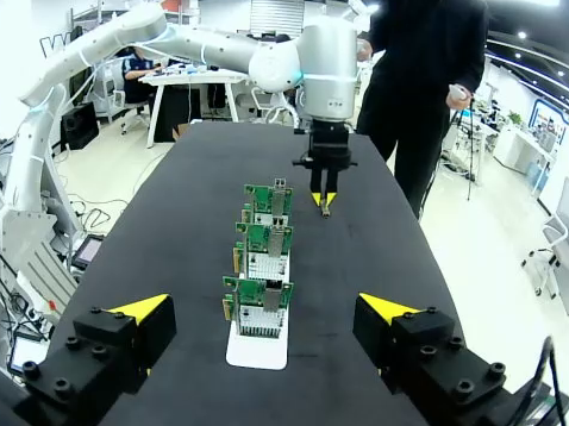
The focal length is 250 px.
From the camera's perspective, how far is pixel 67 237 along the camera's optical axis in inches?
45.34

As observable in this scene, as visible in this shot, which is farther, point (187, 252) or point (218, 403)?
point (187, 252)

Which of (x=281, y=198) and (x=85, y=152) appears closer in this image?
(x=281, y=198)

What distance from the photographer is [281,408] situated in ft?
0.790

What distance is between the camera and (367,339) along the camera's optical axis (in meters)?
0.098

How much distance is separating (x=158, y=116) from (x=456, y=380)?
2877 mm

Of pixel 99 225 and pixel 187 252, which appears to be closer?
pixel 187 252

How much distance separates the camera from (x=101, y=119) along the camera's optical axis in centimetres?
305.0

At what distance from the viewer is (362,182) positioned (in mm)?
636

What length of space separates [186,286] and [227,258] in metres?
0.088

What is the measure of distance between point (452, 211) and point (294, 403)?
232.2 centimetres

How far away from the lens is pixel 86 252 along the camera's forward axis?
32.45 inches

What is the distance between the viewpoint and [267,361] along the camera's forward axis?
29.1 centimetres

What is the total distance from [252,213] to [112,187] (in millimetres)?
2040

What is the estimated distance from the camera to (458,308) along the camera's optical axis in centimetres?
119.7

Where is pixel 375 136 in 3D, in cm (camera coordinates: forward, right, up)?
(104.3, 41.1, 34.3)

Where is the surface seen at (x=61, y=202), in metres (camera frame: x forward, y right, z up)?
(1.107, -1.383, 0.060)
